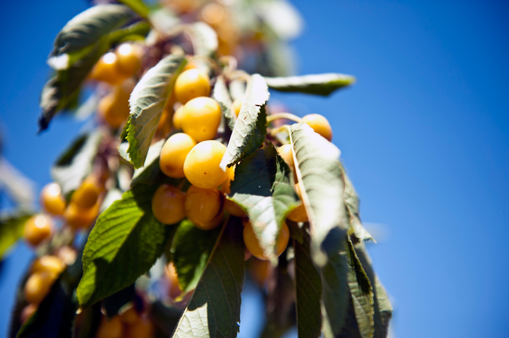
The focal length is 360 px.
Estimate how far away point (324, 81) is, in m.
0.23
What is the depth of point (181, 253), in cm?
19.2
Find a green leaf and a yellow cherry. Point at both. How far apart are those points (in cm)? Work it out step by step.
Green leaf: at (318, 185), depth ≈ 13.6 cm
Yellow cherry: at (205, 165), depth ≈ 15.4 cm
Offset in the image plane ≈ 4.6 cm
Depth offset = 15.4 - 13.6 = 1.8 cm
Straight-line distance = sqrt(offset in the image plane^2 + depth offset^2) = sqrt(4.6^2 + 1.8^2) = 4.9 cm
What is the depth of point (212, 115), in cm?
17.5
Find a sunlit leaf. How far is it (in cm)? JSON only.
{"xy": [121, 246], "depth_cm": 18.7}
